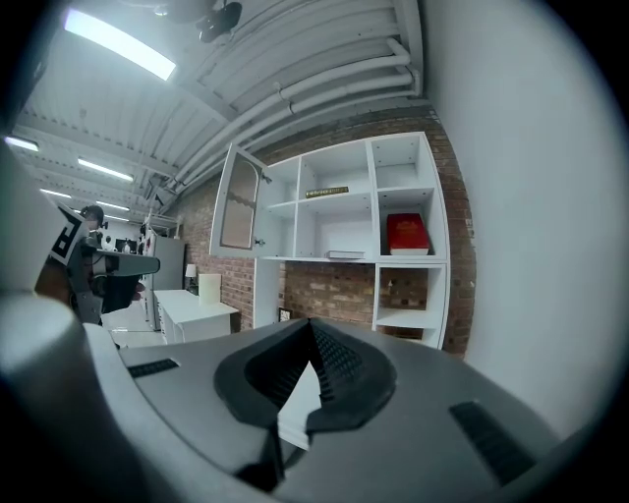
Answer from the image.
**For this image, determine the depth of the surface at 206,336. Report lengths in meters. Just the number.**
1.019

**For this image, determine the depth of the surface at 182,204. Report lengths in meters. Just the number.**
2.605

**For this image, determine the depth of the surface at 371,176. Report lengths in meters. Just the number.**
0.649

